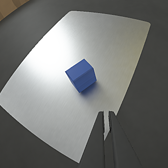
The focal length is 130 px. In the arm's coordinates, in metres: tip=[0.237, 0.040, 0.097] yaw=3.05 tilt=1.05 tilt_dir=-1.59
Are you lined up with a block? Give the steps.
Block: at (81, 75)
Where the gripper would land if it went straight down: (108, 122)
Gap right in the image ≈ -0.036 m
Gap up in the image ≈ 0.067 m
Image right, in the arm's axes = (cos(yaw), sin(yaw)) = (cos(3.05), sin(3.05)) = (-0.996, 0.091)
Image up, in the arm's axes = (-sin(yaw), cos(yaw)) = (-0.091, -0.996)
Move = gap right × image right + gap up × image up = -0.036 × (-0.996, 0.091) + 0.067 × (-0.091, -0.996) = (0.030, -0.070) m
Target = tip + move = (0.237, 0.040) + (0.030, -0.070) = (0.267, -0.030) m
Length of the move = √(0.030² + (-0.070)²) = 0.076 m
Lined up (within 0.02 m)? 0.076 ≥ 0.02, so no
